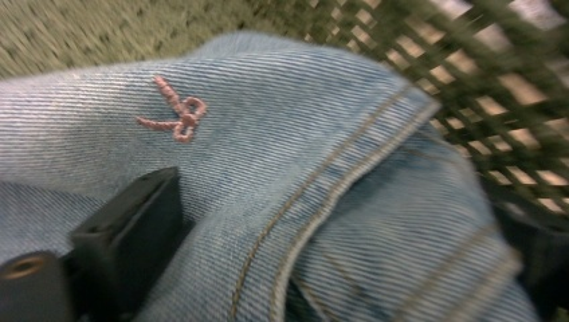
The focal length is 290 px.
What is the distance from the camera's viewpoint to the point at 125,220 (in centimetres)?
6.8

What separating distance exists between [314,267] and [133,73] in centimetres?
7.4

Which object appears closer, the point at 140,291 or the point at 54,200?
the point at 140,291

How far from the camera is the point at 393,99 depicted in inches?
2.88

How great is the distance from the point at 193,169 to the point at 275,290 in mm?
46

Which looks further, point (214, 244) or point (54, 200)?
point (54, 200)

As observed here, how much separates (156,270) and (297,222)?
0.129ft

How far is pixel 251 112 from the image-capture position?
84 mm

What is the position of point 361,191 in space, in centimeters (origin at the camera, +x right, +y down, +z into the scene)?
(2.0, 0.8, 7.3)

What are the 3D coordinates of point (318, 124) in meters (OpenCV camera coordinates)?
(0.010, -0.010, 0.078)

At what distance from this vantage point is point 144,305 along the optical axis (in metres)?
0.068

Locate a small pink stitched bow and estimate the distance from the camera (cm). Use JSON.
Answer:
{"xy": [185, 117], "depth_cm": 8.8}

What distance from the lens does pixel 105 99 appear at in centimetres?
8.5

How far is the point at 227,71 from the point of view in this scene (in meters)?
0.082

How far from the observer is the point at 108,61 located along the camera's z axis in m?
0.144

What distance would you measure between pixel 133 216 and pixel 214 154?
0.028 meters

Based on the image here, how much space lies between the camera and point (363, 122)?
7.3 centimetres
